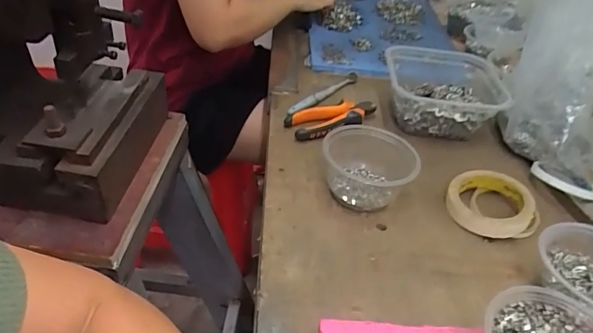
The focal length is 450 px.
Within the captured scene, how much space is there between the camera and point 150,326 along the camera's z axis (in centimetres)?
31.8

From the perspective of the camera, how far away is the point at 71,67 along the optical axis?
0.488 m

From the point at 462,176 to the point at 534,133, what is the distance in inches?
6.08

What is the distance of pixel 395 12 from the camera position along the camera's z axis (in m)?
1.025

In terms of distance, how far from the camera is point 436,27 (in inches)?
39.75

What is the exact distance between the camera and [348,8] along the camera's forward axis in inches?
40.55

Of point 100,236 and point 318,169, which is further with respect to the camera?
point 318,169

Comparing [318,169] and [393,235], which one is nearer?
[393,235]

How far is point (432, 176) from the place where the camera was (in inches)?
23.94

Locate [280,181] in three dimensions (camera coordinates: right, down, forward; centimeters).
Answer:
(-2.0, 1.9, 57.2)

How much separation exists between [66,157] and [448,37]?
85.0 centimetres

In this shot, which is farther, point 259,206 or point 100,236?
point 259,206

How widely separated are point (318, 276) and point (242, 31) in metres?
0.512

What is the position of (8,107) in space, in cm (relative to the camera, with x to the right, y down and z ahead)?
(-32.4, -6.6, 50.3)

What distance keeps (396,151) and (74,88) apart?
409 mm

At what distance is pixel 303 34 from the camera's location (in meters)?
0.914

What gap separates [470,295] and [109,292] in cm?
34.6

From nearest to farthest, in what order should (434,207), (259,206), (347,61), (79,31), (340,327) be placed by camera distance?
1. (340,327)
2. (79,31)
3. (434,207)
4. (347,61)
5. (259,206)

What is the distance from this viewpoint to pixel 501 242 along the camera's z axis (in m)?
0.526

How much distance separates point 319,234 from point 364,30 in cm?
60.9

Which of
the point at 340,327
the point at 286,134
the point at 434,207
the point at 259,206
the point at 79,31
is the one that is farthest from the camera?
the point at 259,206

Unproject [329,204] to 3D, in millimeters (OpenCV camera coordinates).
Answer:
(41, 46, 544)

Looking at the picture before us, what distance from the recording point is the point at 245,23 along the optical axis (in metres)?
0.798
